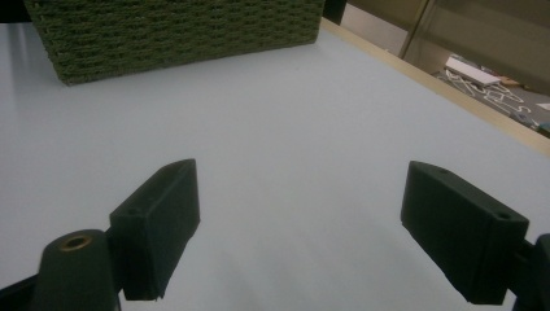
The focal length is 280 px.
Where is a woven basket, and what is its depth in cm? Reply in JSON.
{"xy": [109, 38], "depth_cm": 31.2}
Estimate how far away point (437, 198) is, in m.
0.084
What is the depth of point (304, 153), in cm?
28.0
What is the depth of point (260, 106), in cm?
33.0
